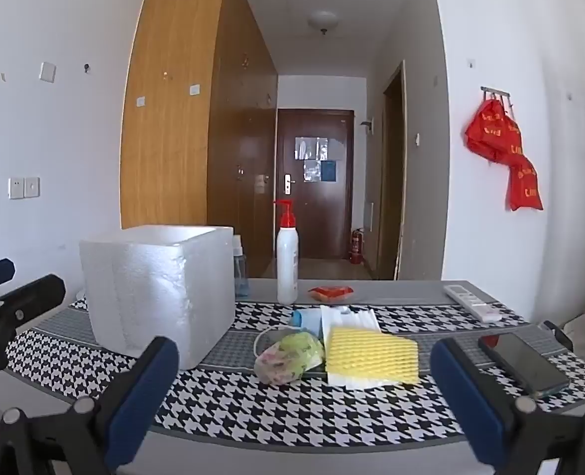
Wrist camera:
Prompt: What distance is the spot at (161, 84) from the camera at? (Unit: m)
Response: Looks like 1.519 m.

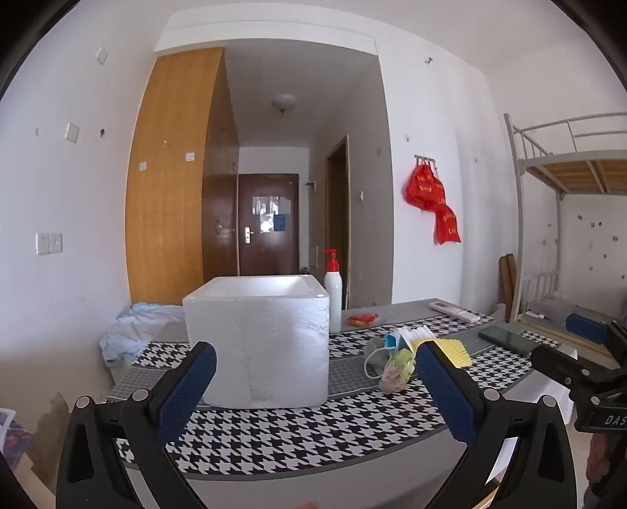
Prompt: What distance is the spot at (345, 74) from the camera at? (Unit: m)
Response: Looks like 1.751 m.

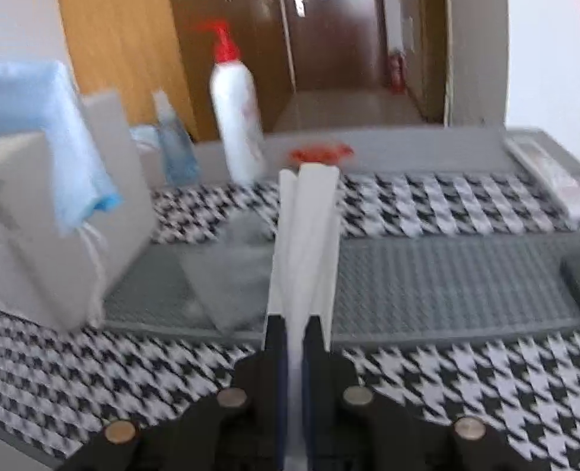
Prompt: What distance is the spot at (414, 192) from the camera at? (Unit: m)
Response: Looks like 0.378 m.

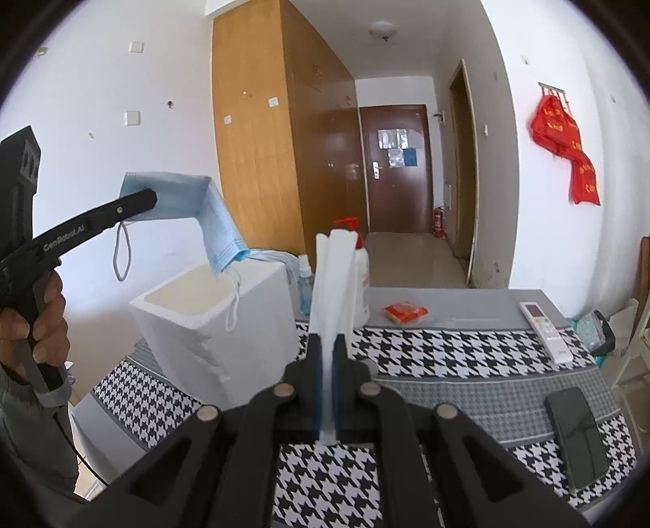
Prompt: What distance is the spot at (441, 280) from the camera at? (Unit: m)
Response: Looks like 2.182 m.

